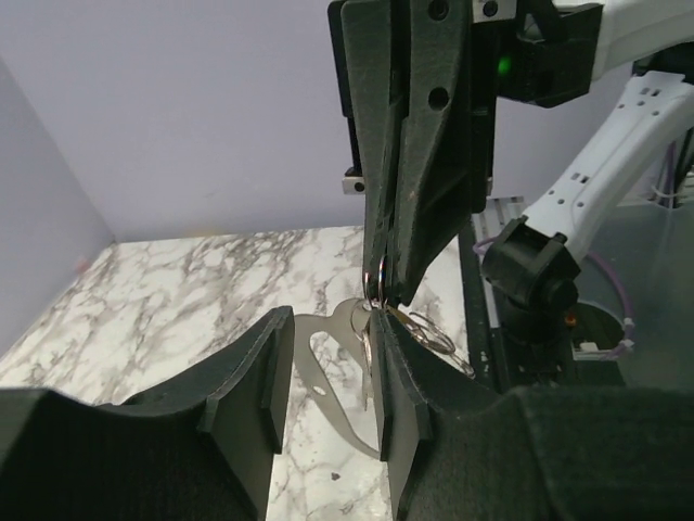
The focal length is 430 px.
As seen in the photo, which lies farther from the camera: point column 557, row 256 or point column 68, row 215?
Point column 68, row 215
How far is point column 27, row 232 away from point column 291, row 165? Round it.
~18in
What's the depth of point column 526, row 116 in this frame? Round it.
~26in
Depth estimate for point column 27, row 232, please. Round it.
~28in
distance point column 589, row 53 and point column 27, row 329
Round it.
~34in
At what distance from the camera does point column 27, row 329 appear? Round it.
~28in
distance from point column 526, row 116 to point column 557, row 256? Round it.
~14in
